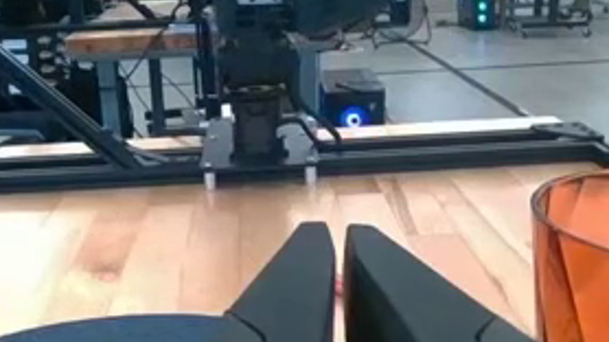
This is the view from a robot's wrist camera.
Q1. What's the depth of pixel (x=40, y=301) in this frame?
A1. Around 51.9 cm.

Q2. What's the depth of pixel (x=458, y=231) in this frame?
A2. Around 63.0 cm.

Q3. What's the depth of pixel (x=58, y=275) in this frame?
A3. Around 55.6 cm.

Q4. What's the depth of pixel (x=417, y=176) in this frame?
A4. Around 75.9 cm.

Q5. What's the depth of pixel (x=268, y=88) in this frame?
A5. Around 73.0 cm.

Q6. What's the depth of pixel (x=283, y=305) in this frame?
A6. Around 7.7 cm.

